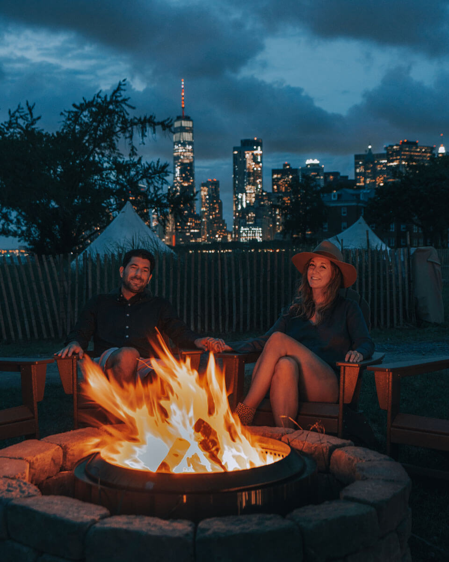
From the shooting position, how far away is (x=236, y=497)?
2.02 m

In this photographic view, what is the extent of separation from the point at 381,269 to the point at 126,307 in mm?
7394

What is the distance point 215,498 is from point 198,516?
9 centimetres

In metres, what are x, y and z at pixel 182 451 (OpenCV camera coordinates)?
(-0.18, 0.75, 2.38)

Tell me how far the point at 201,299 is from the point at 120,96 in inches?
586

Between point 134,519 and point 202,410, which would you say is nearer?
point 134,519

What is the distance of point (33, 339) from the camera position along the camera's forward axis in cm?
957

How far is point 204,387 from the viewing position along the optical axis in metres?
2.93

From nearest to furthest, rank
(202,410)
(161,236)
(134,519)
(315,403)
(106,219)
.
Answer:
(134,519), (202,410), (315,403), (106,219), (161,236)

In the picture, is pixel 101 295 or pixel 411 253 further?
pixel 411 253

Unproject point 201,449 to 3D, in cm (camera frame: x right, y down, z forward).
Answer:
(-10, 74, 239)

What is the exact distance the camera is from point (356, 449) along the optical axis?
253 cm

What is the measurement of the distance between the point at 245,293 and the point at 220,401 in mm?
7263

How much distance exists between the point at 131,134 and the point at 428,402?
19949 millimetres

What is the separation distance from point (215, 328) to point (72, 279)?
271cm

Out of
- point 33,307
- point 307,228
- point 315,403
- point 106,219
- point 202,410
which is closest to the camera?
point 202,410

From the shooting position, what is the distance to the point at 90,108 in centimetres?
2177

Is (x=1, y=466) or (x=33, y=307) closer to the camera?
(x=1, y=466)

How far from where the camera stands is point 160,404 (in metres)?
3.20

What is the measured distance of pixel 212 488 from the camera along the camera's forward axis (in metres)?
2.02

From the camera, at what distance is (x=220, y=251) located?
32.4 ft

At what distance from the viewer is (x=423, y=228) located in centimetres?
4575

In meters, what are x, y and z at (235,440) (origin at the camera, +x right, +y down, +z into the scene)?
(0.05, 0.76, 2.59)
